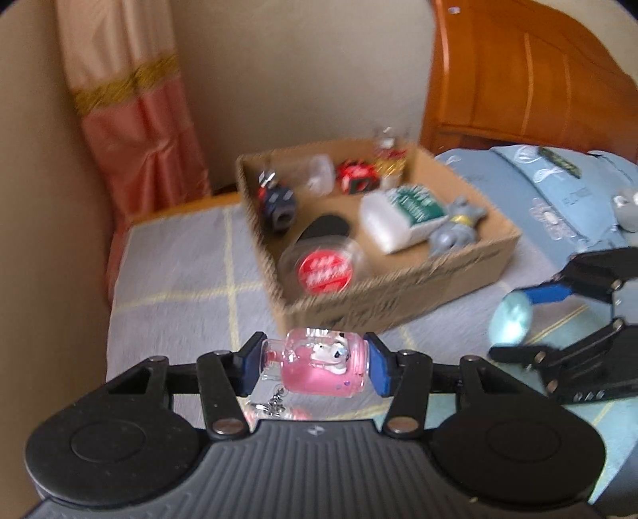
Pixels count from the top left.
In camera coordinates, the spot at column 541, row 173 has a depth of 24.3 in.
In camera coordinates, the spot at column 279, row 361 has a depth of 5.1 in.
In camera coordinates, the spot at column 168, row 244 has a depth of 13.3 in.
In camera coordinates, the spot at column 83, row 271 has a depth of 18.0 in.
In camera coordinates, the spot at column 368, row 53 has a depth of 27.8 in.
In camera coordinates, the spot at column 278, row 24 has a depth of 23.7 in.
